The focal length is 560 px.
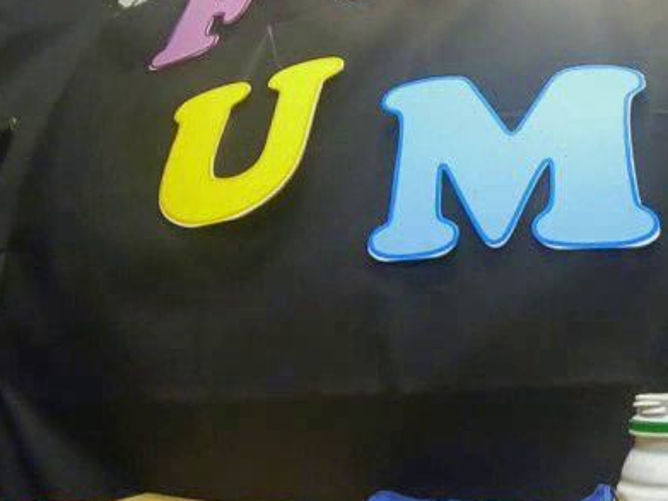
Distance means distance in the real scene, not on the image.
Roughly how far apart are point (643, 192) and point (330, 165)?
1.362 ft

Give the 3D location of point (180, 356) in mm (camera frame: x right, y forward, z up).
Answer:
(-243, 808, -160)

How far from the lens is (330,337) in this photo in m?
0.694

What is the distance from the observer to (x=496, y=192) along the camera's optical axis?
2.108 ft

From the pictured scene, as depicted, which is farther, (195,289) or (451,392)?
(195,289)

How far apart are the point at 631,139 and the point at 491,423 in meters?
0.435

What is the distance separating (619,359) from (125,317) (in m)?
0.749

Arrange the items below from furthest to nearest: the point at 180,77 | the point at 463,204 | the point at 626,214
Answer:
the point at 180,77, the point at 463,204, the point at 626,214

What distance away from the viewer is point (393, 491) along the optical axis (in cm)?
62.0

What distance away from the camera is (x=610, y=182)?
1.928 ft

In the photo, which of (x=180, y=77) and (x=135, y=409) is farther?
(x=180, y=77)

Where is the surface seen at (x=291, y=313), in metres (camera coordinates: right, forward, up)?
(-0.057, 0.731, -0.092)

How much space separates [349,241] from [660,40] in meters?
0.536

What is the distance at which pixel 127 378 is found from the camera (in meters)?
0.823

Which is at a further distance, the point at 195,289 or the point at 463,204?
the point at 195,289

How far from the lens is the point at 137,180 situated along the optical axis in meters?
0.950

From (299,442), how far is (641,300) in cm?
48.2

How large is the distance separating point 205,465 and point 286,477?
147 millimetres

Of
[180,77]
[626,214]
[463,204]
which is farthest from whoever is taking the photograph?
[180,77]

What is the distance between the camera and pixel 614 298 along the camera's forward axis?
548mm

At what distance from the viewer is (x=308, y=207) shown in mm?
762

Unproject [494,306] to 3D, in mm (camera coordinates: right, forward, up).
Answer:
(186, 606, -74)

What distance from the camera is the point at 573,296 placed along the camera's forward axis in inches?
22.40
